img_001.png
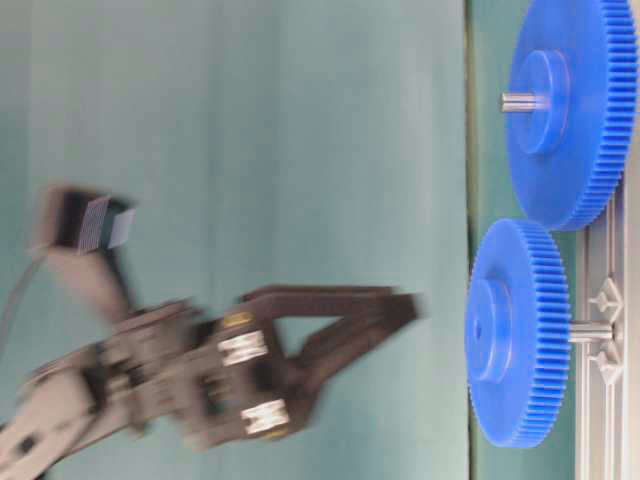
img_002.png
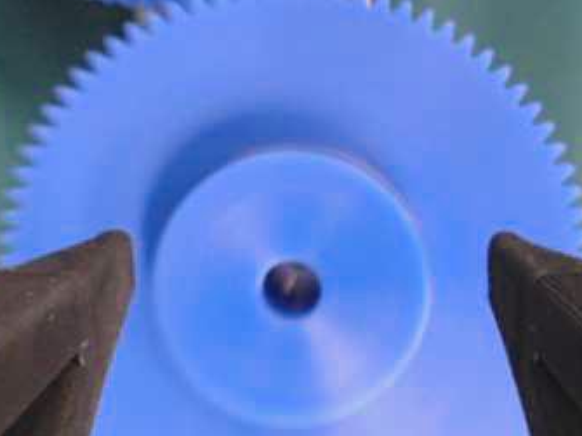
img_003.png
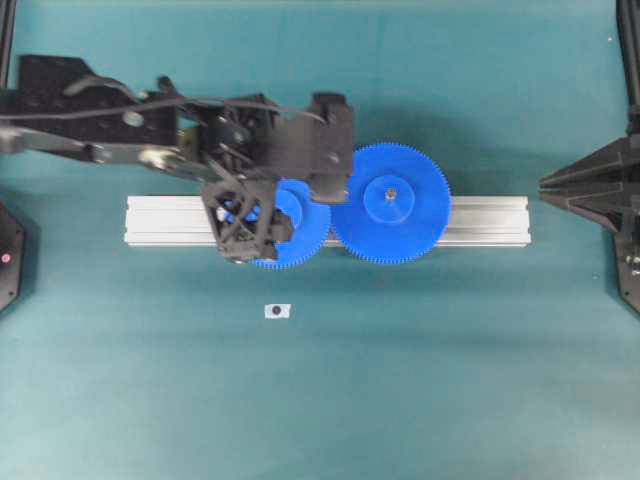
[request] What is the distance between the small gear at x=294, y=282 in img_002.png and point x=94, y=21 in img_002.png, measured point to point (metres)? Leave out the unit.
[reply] 0.115
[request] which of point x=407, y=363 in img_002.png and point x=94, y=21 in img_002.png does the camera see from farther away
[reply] point x=94, y=21 in img_002.png
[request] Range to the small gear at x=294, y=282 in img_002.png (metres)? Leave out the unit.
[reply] 0.246
